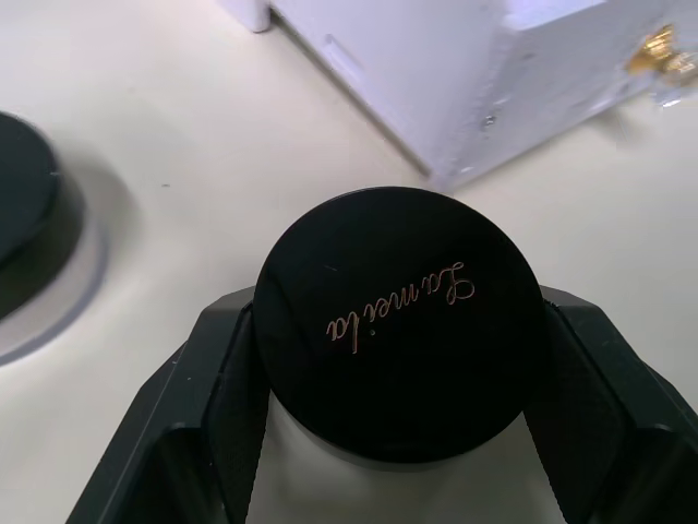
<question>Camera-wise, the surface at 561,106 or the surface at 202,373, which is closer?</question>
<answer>the surface at 202,373</answer>
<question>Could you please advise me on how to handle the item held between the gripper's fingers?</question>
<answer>Please hold it gently by its sides and keep it level, so its shiny surface isn't scratched.</answer>
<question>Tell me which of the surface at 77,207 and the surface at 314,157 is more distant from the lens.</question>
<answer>the surface at 314,157</answer>
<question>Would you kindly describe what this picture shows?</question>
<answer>A dark gripper is around a round, glossy black item with lettering on it, above a pale surface with a white box-like object and another dark-topped round item nearby.</answer>
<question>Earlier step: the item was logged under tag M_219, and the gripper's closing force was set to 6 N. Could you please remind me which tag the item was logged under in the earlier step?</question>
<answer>The item was logged under tag M_219.</answer>
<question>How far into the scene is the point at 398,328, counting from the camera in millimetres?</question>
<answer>74 mm</answer>
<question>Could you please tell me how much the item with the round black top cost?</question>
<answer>Sorry, I can't tell its price.</answer>
